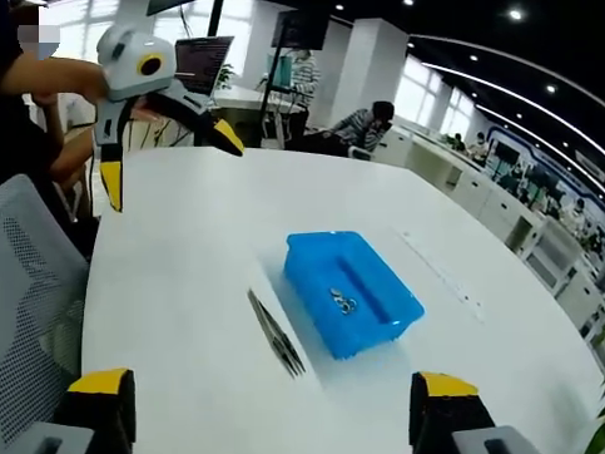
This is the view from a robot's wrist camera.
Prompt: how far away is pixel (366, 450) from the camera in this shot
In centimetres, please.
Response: 17.7 cm.

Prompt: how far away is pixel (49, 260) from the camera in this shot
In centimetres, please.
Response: 20.4 cm.

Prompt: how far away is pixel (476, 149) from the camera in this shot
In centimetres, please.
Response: 446.3 cm.

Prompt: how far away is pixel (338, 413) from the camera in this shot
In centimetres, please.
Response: 20.9 cm.

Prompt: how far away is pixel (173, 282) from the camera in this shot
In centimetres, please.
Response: 29.1 cm.

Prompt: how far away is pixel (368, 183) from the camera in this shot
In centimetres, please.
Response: 81.9 cm.

